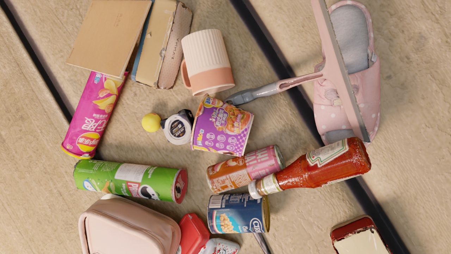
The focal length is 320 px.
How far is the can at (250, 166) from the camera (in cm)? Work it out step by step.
Edge pixels: (207, 182), (282, 157)
Actual size across the line of sight ≈ 15.2 cm
Apparent size = √((282 - 207)² + (182 - 157)²) = 79 px
Depth = focal length · actual size / apparent size = 320 · 15.2 / 79 = 61.6 cm
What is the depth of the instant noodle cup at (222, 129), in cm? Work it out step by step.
Edge pixels: (207, 94), (192, 150)
Actual size across the line of sight ≈ 10.7 cm
Apparent size = √((207 - 192)² + (150 - 94)²) = 58 px
Depth = focal length · actual size / apparent size = 320 · 10.7 / 58 = 59.0 cm
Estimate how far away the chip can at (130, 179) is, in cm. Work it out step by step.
Edge pixels: (73, 174), (188, 186)
Actual size across the line of sight ≈ 24.3 cm
Apparent size = √((188 - 73)² + (186 - 174)²) = 116 px
Depth = focal length · actual size / apparent size = 320 · 24.3 / 116 = 67.0 cm
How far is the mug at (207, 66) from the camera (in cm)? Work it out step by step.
Edge pixels: (196, 31), (212, 93)
Actual size across the line of sight ≈ 12.3 cm
Apparent size = √((212 - 196)² + (93 - 31)²) = 64 px
Depth = focal length · actual size / apparent size = 320 · 12.3 / 64 = 61.5 cm
